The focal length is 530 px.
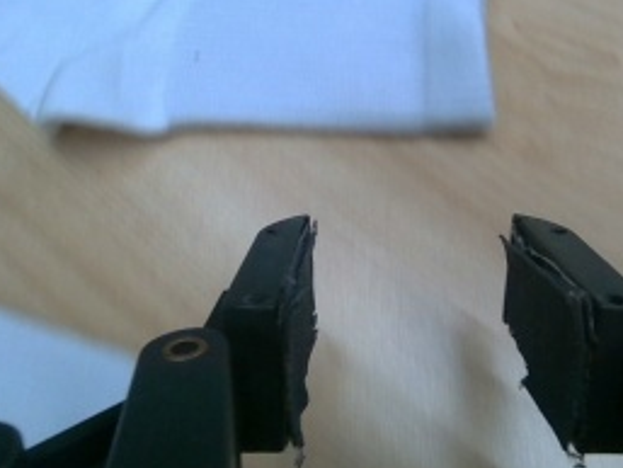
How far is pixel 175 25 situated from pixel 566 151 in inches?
5.39

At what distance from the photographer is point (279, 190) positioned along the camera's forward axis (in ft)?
0.517

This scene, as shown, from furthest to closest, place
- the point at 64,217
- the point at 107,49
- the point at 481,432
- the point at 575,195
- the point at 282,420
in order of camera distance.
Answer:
1. the point at 107,49
2. the point at 64,217
3. the point at 575,195
4. the point at 481,432
5. the point at 282,420

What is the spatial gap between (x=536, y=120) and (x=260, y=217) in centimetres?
8.9

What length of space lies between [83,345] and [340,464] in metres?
0.070

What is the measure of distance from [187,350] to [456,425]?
0.262 feet

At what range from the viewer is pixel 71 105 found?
6.74 inches

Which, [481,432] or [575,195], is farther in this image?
[575,195]

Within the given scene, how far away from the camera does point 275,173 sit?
6.31 inches

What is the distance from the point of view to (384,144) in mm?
159

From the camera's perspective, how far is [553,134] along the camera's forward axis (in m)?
0.153

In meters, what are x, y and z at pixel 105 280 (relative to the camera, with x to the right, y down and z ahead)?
(-0.057, 0.013, 0.153)

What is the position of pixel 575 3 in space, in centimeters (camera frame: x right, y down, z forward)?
(9.2, -8.0, 17.4)

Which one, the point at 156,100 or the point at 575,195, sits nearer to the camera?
the point at 575,195

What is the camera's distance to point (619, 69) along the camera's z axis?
0.525ft

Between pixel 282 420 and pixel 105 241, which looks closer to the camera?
pixel 282 420

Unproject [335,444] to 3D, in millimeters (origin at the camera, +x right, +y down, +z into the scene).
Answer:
(6, 50, 126)

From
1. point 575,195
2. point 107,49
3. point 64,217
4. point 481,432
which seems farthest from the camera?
point 107,49

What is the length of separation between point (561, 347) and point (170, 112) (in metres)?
0.139

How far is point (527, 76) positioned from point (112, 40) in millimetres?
141

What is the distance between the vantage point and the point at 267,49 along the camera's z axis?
178mm

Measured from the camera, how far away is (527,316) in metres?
0.086

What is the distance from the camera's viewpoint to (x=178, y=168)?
0.544ft
